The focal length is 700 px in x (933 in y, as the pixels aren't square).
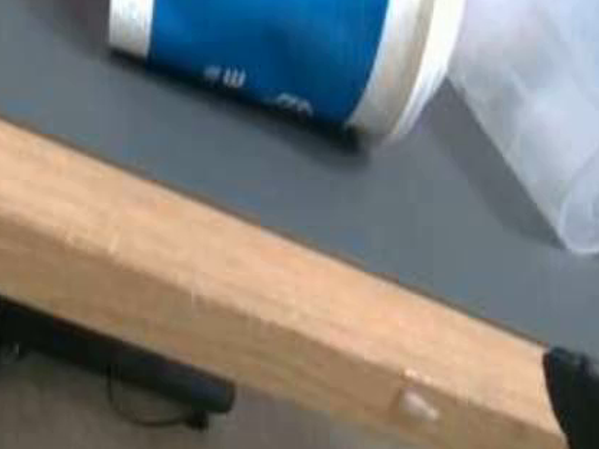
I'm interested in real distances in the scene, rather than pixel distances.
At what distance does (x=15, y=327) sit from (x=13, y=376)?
0.06 m

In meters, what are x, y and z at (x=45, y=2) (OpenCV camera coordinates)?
(-0.095, -0.062, 0.259)

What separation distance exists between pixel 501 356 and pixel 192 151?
0.11 meters

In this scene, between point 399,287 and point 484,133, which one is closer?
point 399,287

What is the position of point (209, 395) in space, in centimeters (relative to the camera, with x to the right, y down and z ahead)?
(-15.2, 21.9, 117.0)

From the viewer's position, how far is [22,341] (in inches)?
42.19

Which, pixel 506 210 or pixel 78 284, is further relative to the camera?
pixel 506 210

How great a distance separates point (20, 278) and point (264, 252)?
72 mm

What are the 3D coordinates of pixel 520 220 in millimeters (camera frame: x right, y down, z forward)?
(93, 0, 317)

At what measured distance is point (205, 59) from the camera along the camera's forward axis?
252mm

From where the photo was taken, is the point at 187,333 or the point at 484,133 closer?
the point at 187,333

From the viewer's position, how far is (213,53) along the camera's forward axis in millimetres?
250

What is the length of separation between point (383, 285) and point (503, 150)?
0.13m

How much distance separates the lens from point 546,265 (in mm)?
296

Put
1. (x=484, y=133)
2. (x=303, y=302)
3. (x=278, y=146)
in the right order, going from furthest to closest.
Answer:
(x=484, y=133)
(x=278, y=146)
(x=303, y=302)

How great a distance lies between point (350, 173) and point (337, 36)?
0.04 meters

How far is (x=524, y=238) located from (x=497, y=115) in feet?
0.17

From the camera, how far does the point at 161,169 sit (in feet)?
0.71

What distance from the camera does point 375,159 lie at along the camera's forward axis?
0.29 m

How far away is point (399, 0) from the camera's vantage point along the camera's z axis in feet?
0.82

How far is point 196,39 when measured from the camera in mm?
246

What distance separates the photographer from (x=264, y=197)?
232 millimetres

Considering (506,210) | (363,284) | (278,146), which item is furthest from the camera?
(506,210)
